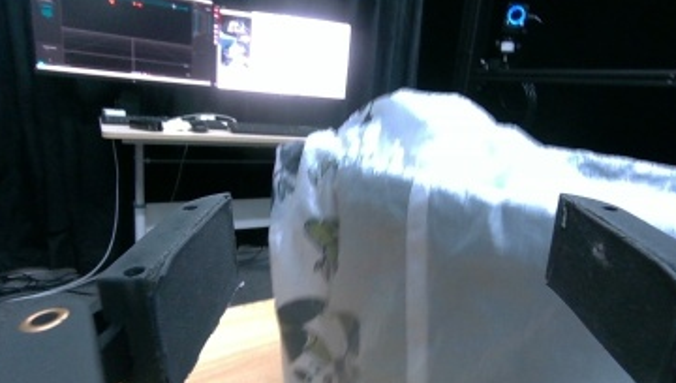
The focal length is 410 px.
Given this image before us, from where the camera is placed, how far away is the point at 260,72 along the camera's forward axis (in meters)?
1.81

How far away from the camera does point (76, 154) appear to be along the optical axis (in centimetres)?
166.6

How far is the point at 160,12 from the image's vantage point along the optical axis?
1.61 meters

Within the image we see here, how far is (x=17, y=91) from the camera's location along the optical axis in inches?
62.26

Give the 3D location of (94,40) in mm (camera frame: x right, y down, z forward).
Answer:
(-892, -555, 1518)

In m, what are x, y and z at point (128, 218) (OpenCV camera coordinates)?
(-0.894, 0.117, 1.765)

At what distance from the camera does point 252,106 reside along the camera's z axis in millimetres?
1870

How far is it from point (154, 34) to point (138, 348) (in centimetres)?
180.2

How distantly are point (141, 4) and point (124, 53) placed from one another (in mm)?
197

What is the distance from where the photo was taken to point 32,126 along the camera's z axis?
1597 millimetres

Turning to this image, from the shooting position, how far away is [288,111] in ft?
6.37

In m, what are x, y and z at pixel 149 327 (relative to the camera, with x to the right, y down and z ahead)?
(-0.031, 0.023, 0.068)

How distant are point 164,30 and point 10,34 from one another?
0.54 m

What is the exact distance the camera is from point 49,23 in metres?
1.47

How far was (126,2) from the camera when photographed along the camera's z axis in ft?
5.07

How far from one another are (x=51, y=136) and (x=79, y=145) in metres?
0.10
